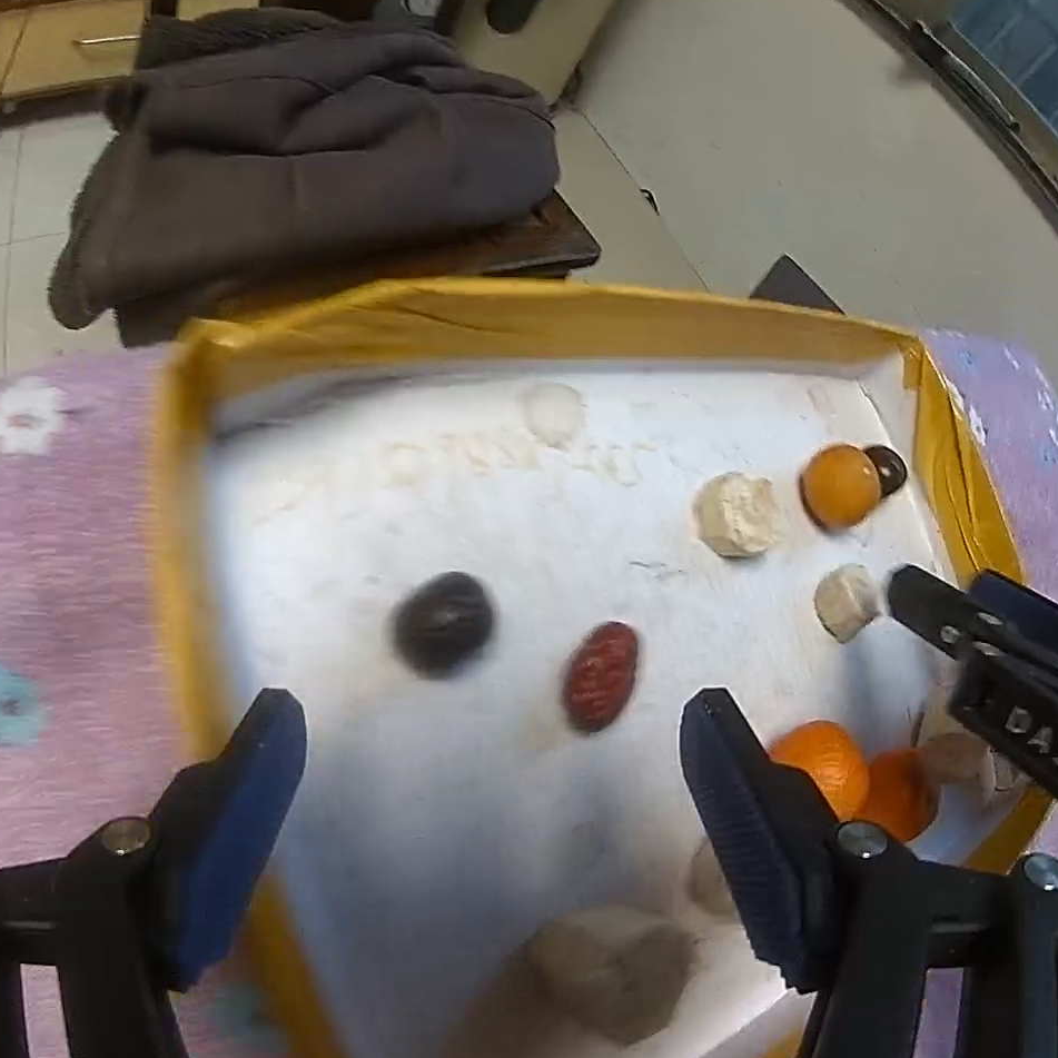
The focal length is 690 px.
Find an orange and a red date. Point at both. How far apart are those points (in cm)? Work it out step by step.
Orange: pixel (824, 750), depth ~ 17.4 cm
Red date: pixel (602, 669), depth ~ 17.1 cm
Difference in the image plane ~ 7.5 cm
Depth difference = 17.4 - 17.1 = 0.3 cm
Distance = sqrt(difference in the image plane**2 + depth difference**2) = sqrt(7.5**2 + 0.3**2) = 7.5 cm
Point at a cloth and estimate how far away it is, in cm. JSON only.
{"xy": [275, 141], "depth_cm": 49.8}
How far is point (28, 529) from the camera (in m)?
0.14
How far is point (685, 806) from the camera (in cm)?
17.9
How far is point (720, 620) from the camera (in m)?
0.21
